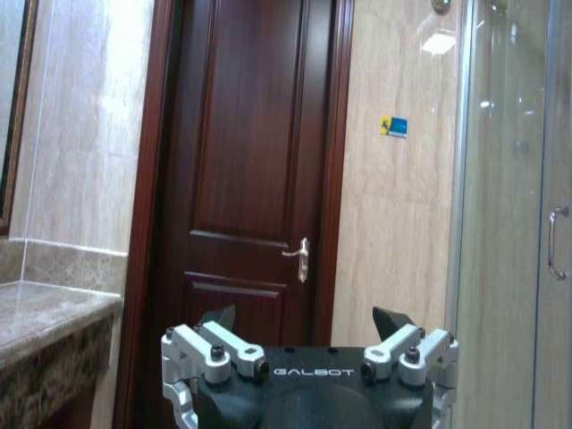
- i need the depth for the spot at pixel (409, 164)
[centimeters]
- 124.3 cm
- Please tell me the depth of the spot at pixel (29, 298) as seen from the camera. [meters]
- 0.891 m
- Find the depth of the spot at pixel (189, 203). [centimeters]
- 122.7 cm
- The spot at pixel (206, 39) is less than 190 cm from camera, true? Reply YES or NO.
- YES
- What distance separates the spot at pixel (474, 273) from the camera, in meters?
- 1.141 m
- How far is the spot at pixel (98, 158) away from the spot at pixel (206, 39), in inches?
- 22.9 in
